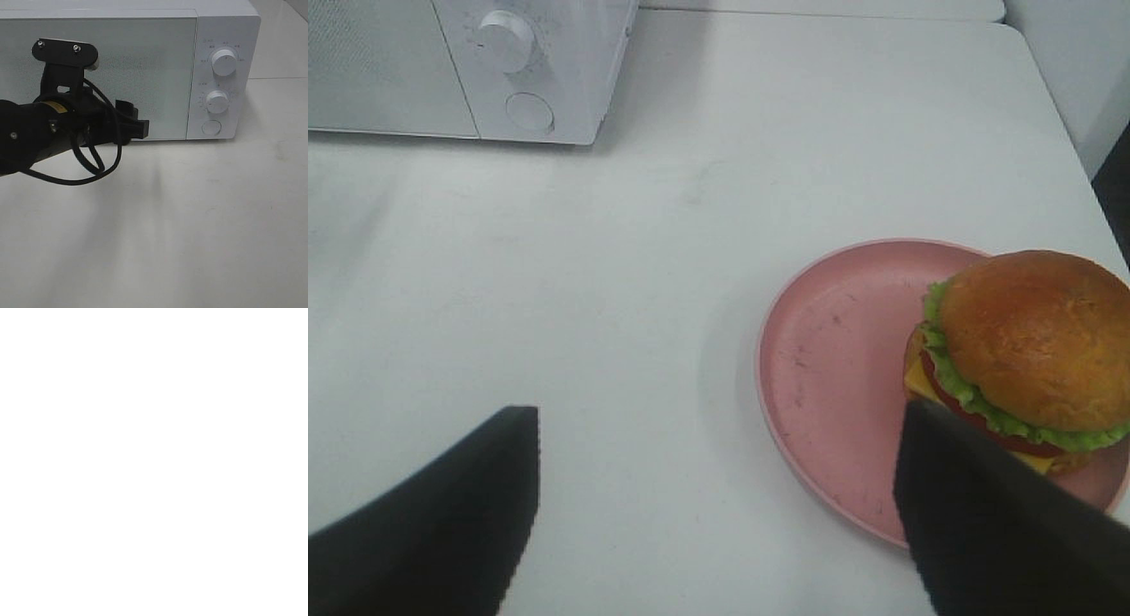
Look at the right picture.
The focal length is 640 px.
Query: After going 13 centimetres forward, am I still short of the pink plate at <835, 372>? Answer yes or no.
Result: Yes.
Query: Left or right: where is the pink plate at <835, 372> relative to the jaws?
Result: From what I can see, right.
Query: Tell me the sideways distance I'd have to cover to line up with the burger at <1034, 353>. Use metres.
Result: I'd say 0.151 metres right.
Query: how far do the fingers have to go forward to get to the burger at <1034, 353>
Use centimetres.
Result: Approx. 16.8 centimetres.
